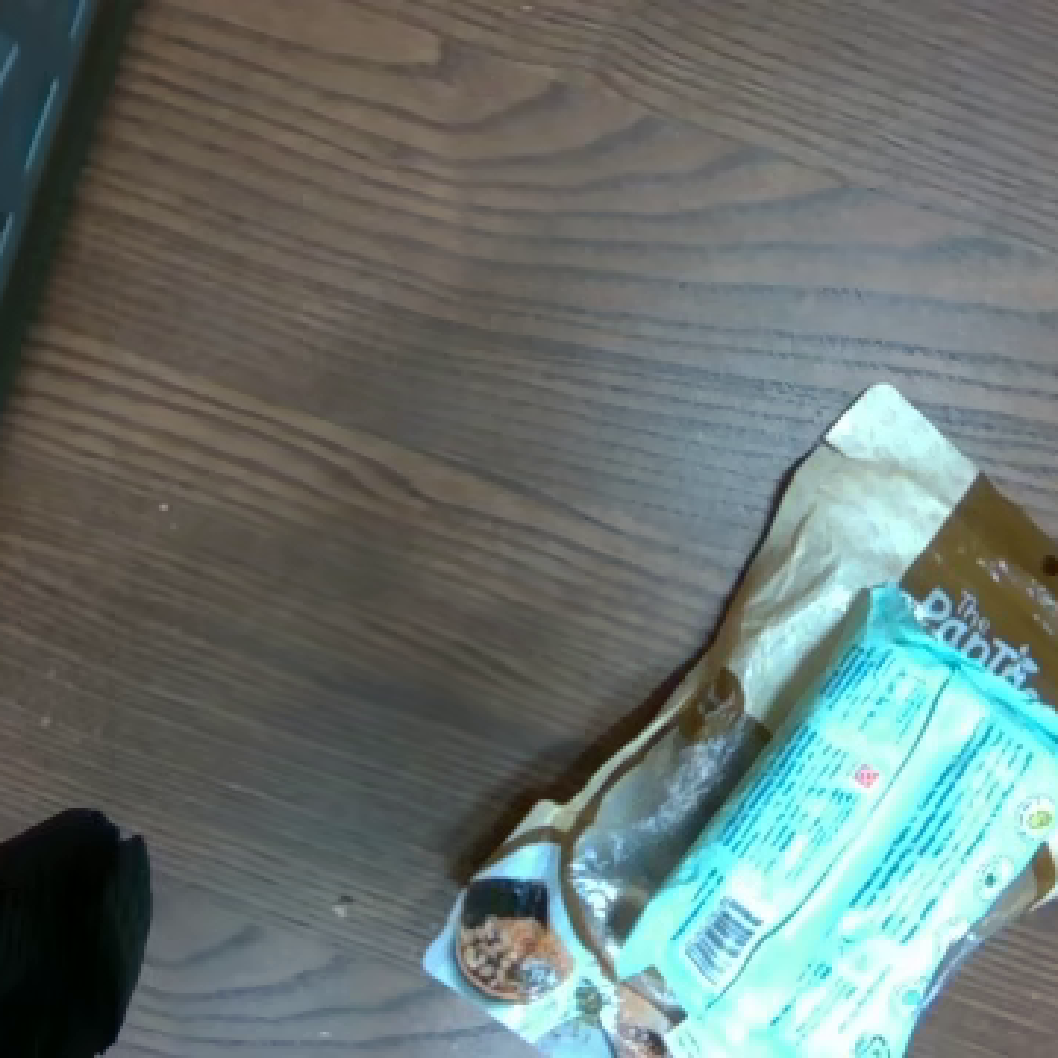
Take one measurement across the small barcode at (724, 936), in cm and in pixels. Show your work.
Actual size ≈ 2.1 cm
Edges: (701, 973), (742, 909)
Size in the image = √((742 - 701)² + (973 - 909)²) = 76 px
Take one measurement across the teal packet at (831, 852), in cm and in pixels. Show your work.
Actual size ≈ 7.0 cm
Edges: (739, 789), (961, 942)
Size in the image = √((961 - 739)² + (942 - 789)²) = 270 px
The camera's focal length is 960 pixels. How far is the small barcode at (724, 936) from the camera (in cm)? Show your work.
Depth = focal length × actual size / size in the image = 960 × 2.1 / 76 = 26.5 cm
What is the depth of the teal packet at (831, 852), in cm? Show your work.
Depth = focal length × actual size / size in the image = 960 × 7.0 / 270 = 24.9 cm
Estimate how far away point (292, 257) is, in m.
0.29
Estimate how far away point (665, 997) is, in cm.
26.6
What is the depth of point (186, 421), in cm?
29.7
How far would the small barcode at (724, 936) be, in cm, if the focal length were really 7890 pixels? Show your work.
Depth = focal length × actual size / size in the image = 7890 × 2.1 / 76 = 218.0 cm
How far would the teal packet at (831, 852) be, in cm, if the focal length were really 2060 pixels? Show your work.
Depth = focal length × actual size / size in the image = 2060 × 7.0 / 270 = 53.4 cm
